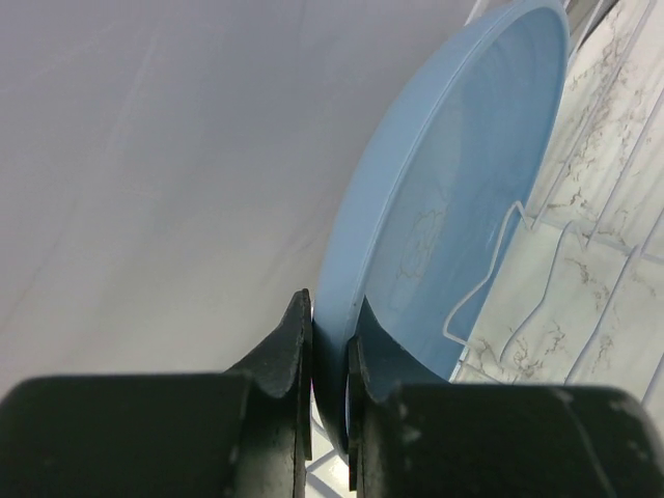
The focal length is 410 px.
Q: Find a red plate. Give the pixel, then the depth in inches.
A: no red plate in view
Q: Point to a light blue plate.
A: (455,197)
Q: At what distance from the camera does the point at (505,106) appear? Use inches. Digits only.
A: 7.2
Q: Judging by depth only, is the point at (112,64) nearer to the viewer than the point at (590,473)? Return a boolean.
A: false
